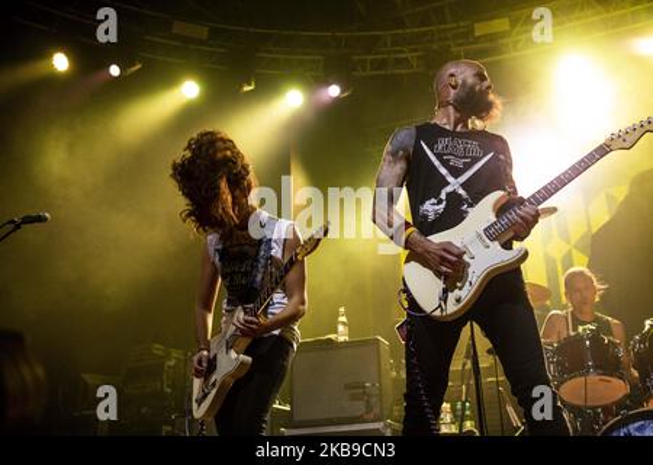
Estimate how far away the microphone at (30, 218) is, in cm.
512.9
